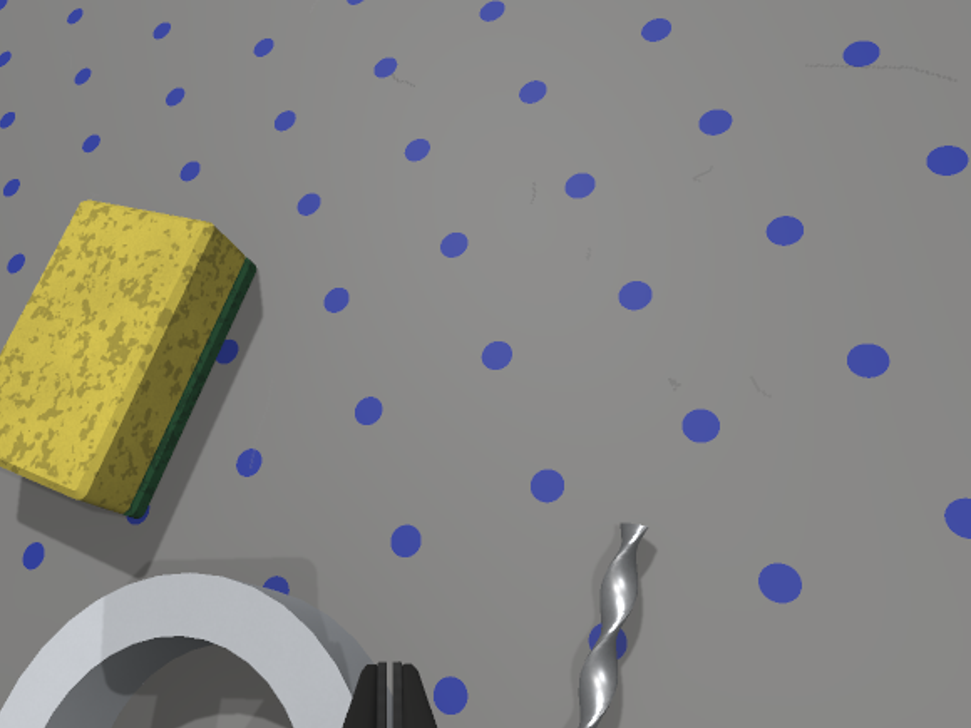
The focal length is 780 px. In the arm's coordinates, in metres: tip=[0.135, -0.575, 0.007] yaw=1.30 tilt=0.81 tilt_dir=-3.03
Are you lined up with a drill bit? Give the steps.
Drill bit: at (600, 671)
Going straight down, the gripper lands at: (520, 689)
Offset right in the picture ≈ 0.019 m
Offset up in the picture ≈ 0.003 m
Picture right, in the arm's axes = (cos(yaw), sin(yaw)) = (cos(1.30), sin(1.30)) = (0.267, 0.964)
Picture up, in the arm's axes = (-sin(yaw), cos(yaw)) = (-0.964, 0.267)
Move = offset right * picture right + offset up * picture up = 0.019 * (0.267, 0.964) + 0.003 * (-0.964, 0.267) = (0.002, 0.019) m
New position = tip + move = (0.135, -0.575) + (0.002, 0.019) = (0.137, -0.556) m
Length of the move = sqrt(0.002^2 + 0.019^2) = 0.019 m
Lined up (within 0.02 m)? 0.019 < 0.02, so yes
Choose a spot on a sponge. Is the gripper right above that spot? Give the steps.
Sponge: at (111, 355)
Going straight down, the gripper lands at: (520, 689)
Offset right in the picture ≈ -0.104 m
Offset up in the picture ≈ 0.087 m
Picture right, in the arm's axes = (cos(yaw), sin(yaw)) = (cos(1.30), sin(1.30)) = (0.267, 0.964)
Picture up, in the arm's axes = (-sin(yaw), cos(yaw)) = (-0.964, 0.267)
Move = offset right * picture right + offset up * picture up = -0.104 * (0.267, 0.964) + 0.087 * (-0.964, 0.267) = (-0.112, -0.077) m
New position = tip + move = (0.135, -0.575) + (-0.112, -0.077) = (0.023, -0.652) m
Length of the move = sqrt((-0.112)^2 + (-0.077)^2) = 0.136 m
Lined up (within 0.02 m)? 0.136 >= 0.02, so no
